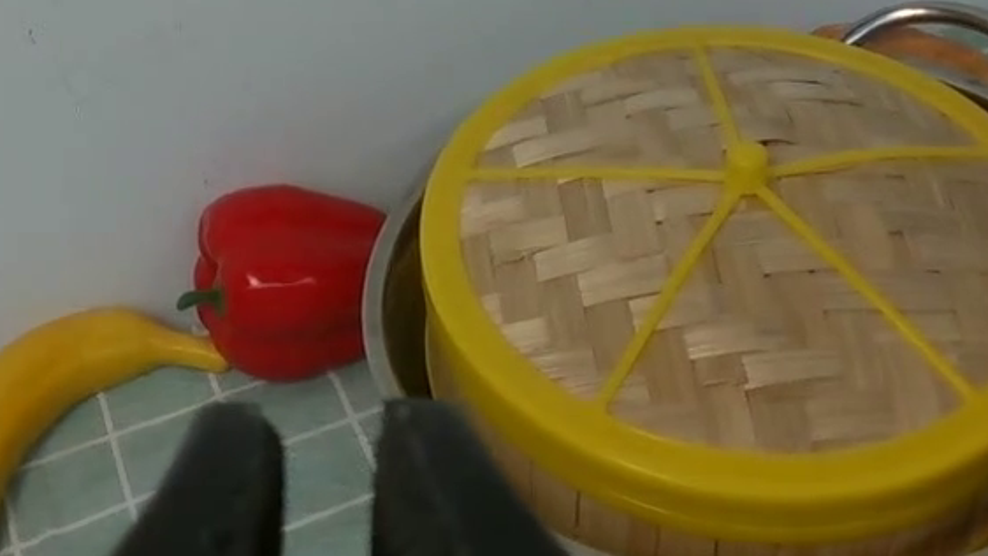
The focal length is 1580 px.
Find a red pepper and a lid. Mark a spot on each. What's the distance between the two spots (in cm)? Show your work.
Red pepper: at (289, 240), depth ≈ 62.3 cm
Lid: at (756, 252), depth ≈ 52.3 cm
Gap in the image plane ≈ 15.4 cm
Depth gap = 62.3 - 52.3 = 10.0 cm
Distance = √(gap in the image plane² + depth gap²) = √(15.4² + 10.0²) = 18.4 cm
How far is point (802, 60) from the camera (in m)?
0.605
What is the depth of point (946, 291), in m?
0.512
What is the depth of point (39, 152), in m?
0.627
